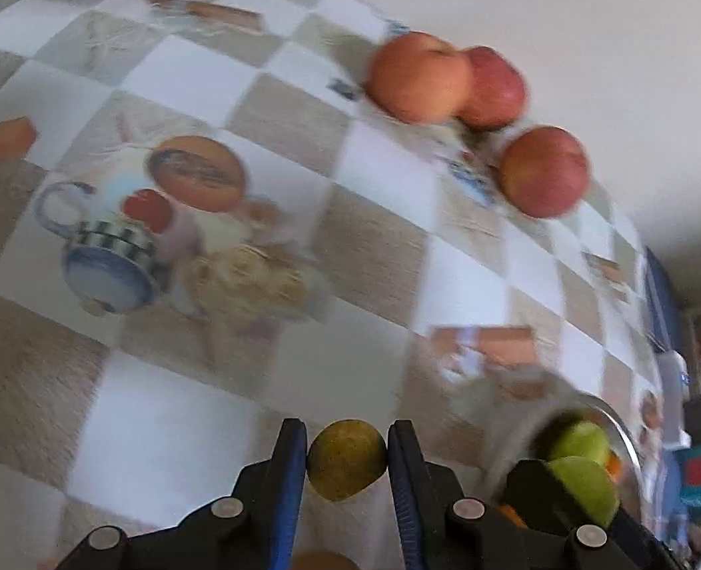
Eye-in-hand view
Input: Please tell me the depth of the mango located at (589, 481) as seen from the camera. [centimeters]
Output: about 12 centimeters
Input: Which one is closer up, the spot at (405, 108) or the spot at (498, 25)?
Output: the spot at (405, 108)
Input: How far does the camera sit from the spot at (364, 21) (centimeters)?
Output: about 32 centimeters
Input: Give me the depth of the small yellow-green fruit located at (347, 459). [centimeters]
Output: about 11 centimeters
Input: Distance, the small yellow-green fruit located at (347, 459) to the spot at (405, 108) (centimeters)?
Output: about 23 centimeters
